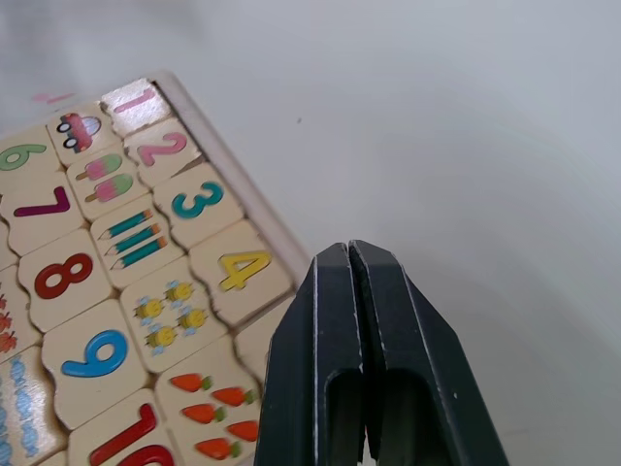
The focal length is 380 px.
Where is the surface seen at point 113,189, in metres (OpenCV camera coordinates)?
(-0.084, -0.017, 0.161)

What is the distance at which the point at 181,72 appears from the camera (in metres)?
0.204

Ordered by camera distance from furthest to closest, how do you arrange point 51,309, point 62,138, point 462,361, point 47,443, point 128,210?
point 62,138, point 128,210, point 51,309, point 47,443, point 462,361

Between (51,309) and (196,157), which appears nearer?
(51,309)

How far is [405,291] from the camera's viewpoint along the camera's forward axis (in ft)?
0.236

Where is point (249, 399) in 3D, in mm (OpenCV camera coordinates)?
(-19, 52, 118)

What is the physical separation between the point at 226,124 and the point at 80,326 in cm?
10.6

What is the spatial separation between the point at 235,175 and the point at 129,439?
10.3 centimetres

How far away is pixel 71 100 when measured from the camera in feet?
0.644

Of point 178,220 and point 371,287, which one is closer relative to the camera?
point 371,287

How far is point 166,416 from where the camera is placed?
116 mm

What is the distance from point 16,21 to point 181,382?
10.13 inches

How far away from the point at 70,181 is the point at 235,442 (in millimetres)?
130

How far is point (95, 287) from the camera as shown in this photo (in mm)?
138

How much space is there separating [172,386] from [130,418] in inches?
0.58

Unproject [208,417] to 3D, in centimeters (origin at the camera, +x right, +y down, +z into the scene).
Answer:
(-3.1, 5.7, 11.5)

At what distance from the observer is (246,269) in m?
0.140

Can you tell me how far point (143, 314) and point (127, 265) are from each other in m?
0.021

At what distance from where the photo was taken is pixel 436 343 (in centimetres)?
6.3

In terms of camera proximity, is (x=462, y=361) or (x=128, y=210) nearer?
(x=462, y=361)

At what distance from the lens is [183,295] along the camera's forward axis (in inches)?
5.34

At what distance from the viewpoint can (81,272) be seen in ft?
0.465

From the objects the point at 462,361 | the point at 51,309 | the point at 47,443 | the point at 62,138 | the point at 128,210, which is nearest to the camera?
the point at 462,361
